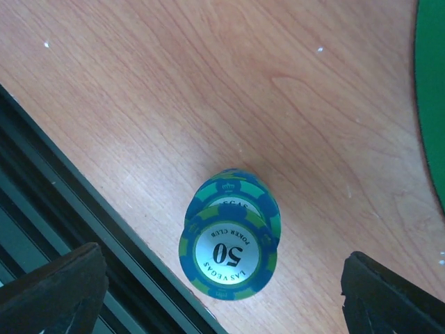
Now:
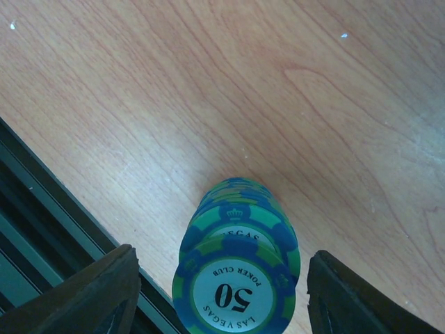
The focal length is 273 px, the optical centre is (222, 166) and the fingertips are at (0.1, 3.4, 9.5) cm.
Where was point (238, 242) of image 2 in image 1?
[231, 209]
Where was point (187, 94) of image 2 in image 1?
[191, 98]
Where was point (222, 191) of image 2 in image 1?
[219, 174]
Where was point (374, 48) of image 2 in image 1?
[345, 59]
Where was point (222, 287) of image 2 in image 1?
[218, 246]
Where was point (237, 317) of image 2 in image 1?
[231, 271]
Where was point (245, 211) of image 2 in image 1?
[236, 185]
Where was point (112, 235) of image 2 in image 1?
[125, 220]
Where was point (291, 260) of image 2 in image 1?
[273, 224]
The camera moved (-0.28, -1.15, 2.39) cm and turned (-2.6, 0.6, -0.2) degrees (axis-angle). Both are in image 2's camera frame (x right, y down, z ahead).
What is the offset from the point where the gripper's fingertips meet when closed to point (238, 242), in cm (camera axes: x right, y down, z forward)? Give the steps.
In image 1: (231, 209)
Lens distortion: small
Without the rotation = (231, 209) rotated by (2.6, -0.6, 0.2) degrees = (228, 196)
Disparity in y = 196 - 242 = -46 px
Pixels from centre = 196 - 166 = 30 px
Depth = (focal length * move down - pixels from centre * move ahead) / disparity = (273 * (-1.15) - 30 * 2.39) / (-46) = (-313.95 - 71.7) / (-46) = -385.65 / (-46) = 8.4 cm
Right of the camera = (x - centre x) * depth / focal length = (238 - 222) * 8.4 / 273 = 0.5 cm
Down from the camera = (y - centre y) * depth / focal length = (242 - 166) * 8.4 / 273 = 2.3 cm
From the fingertips = (right, down, depth) - fingertips = (0.5, 2.3, 8.4) - (0.1, 3.4, 9.5) = (0.4, -1.1, -1.1) cm
Between the fingers? maybe
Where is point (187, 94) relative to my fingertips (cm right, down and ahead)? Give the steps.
In image 1: (191, 98)
Lens distortion: small, but there's too little parallax to triangulate reliably
Estimated depth ≈ 13.4 cm
Right of the camera = (x - centre x) * depth / focal length = (187 - 222) * 13.4 / 273 = -1.7 cm
Down from the camera = (y - centre y) * depth / focal length = (94 - 166) * 13.4 / 273 = -3.5 cm
From the fingertips = (right, down, depth) - fingertips = (-1.7, -3.5, 13.4) - (0.1, 3.4, 9.5) = (-1.8, -6.9, 3.9) cm
Between the fingers? no
